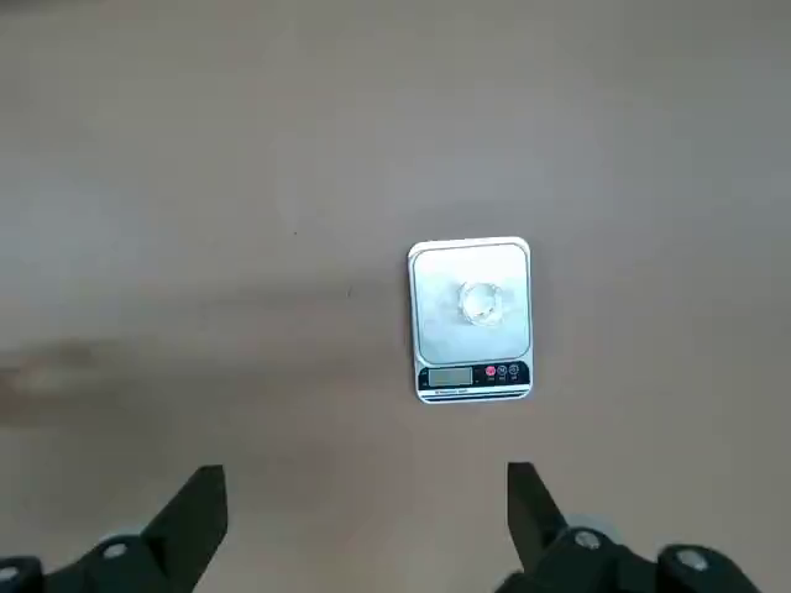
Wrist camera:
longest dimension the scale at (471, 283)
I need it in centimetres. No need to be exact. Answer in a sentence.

The length of the scale at (471, 283) is about 20 centimetres.

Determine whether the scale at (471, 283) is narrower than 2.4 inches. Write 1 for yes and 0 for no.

0

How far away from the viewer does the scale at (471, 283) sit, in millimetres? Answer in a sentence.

The range from the camera to the scale at (471, 283) is 568 millimetres.

